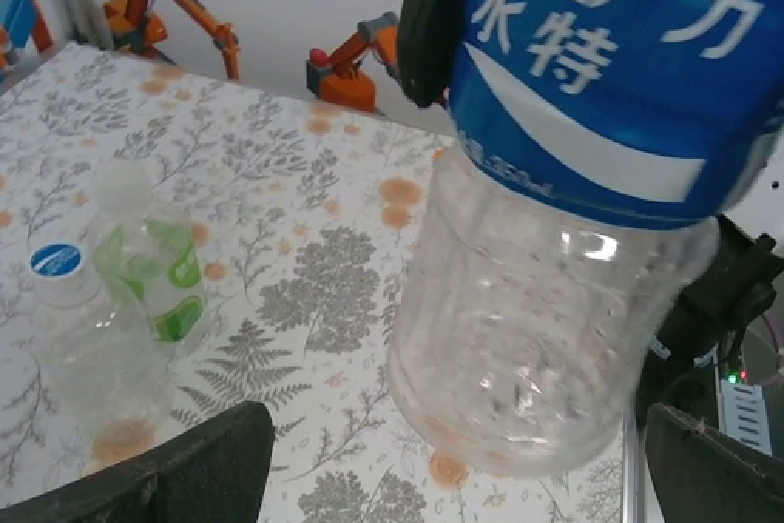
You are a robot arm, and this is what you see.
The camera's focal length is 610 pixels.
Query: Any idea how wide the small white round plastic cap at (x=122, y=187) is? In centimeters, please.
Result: Just about 3 centimeters.
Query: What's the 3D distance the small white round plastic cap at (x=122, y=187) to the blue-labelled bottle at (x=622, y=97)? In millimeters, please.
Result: About 384 millimeters.
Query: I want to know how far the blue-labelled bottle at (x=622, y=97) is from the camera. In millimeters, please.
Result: 85 millimeters from the camera.
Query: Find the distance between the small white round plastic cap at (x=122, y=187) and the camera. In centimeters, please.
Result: 38 centimeters from the camera.
